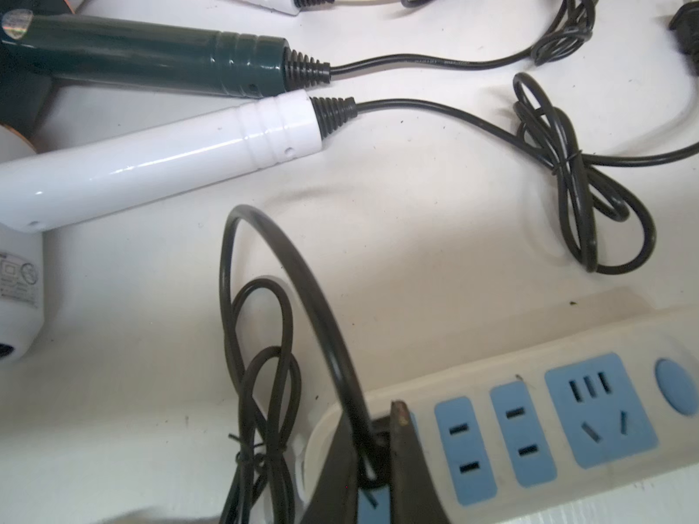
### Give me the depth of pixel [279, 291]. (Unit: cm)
16.8 cm.

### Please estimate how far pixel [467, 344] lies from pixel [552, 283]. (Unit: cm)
~5.9 cm

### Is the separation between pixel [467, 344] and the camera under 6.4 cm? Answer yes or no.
no

